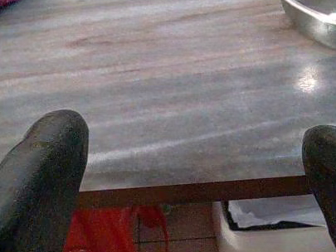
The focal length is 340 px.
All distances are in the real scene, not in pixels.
Straight-line distance, the point at 21,37 to the point at 326,143: 23.6 cm.
The depth gap between the point at 139,186 and the farther point at 154,58 is 5.9 cm.
Between the point at 21,210 and the point at 21,37, the more distant from the lens is the point at 21,37.
Seen from the camera, of the point at 271,56 and the point at 326,143 the further one is the point at 271,56.
The point at 292,224 is at a depth of 68.6 cm.
The point at 21,210 lies at a distance from the point at 154,58 of about 17.1 cm.
